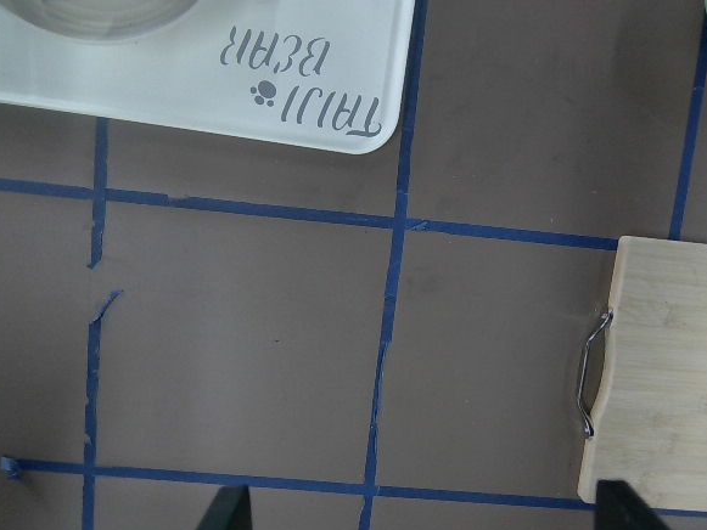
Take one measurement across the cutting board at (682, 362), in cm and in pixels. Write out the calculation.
Real size ~ 23.4 cm
Opposite edges: (670, 507), (693, 243)
Size in the image = sqrt((693 - 670)**2 + (507 - 243)**2) = 265 px
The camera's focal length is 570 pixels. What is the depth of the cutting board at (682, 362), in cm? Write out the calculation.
Distance from the camera = focal length * real size / size in the image = 570 * 23.4 / 265 = 50.3 cm
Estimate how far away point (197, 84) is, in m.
0.444
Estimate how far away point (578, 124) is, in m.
0.465
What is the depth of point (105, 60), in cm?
43.8
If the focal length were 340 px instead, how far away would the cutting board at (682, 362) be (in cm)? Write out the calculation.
Distance from the camera = focal length * real size / size in the image = 340 * 23.4 / 265 = 30.0 cm
